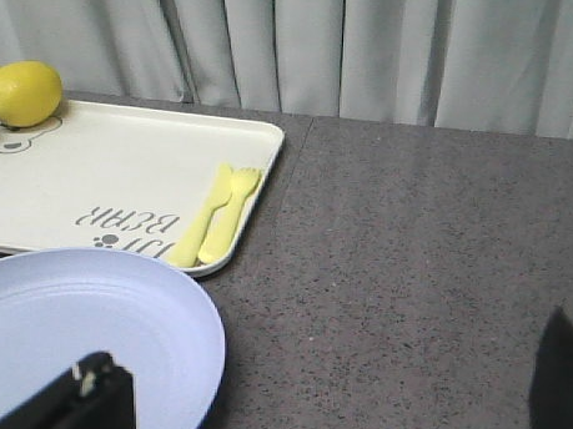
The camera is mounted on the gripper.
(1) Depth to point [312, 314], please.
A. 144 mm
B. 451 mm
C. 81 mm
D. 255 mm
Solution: B
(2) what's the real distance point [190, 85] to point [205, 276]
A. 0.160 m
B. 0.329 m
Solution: B
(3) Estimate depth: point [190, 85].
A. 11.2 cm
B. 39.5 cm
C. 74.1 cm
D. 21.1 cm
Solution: C
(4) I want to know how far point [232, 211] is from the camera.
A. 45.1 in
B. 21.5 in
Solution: B
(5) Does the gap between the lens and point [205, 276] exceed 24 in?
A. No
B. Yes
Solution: A
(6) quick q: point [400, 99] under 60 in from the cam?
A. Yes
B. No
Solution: A
